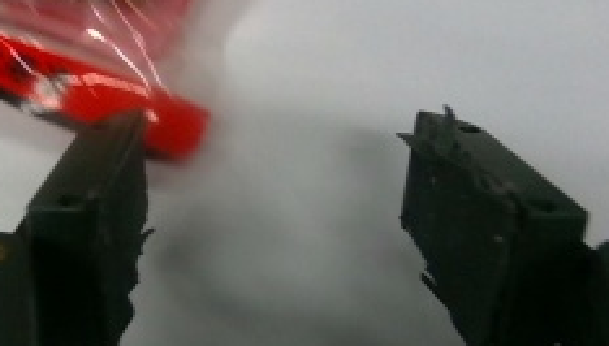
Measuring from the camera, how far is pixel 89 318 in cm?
7.3

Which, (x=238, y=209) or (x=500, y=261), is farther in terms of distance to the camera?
(x=238, y=209)

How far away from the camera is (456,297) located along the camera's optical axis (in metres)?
0.087

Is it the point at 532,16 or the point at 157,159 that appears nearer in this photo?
the point at 157,159

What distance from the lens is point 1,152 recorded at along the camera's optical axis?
12.3cm

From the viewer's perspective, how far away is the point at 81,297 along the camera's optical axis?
0.071 m

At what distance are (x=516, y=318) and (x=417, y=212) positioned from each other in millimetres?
26

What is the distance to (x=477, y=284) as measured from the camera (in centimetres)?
8.2

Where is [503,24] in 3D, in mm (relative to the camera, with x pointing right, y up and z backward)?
(50, 38, -151)

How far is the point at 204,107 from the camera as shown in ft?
0.431

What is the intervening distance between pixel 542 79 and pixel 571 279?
8.2cm

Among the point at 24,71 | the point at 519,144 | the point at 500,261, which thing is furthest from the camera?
the point at 519,144

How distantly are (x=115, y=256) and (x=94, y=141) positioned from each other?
0.019 m

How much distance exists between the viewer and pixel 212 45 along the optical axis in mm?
139

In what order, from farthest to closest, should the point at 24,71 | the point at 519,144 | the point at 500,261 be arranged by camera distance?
the point at 519,144 > the point at 24,71 > the point at 500,261

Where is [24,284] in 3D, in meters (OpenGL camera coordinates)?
(-0.031, -0.013, -0.060)

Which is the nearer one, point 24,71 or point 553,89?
point 24,71

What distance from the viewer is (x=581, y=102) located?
145mm

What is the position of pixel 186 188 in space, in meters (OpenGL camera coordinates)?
(-0.027, -0.003, -0.126)

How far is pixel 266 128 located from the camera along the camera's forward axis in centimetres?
13.3

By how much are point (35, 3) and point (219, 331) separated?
0.086 metres

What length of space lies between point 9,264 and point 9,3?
0.286 feet
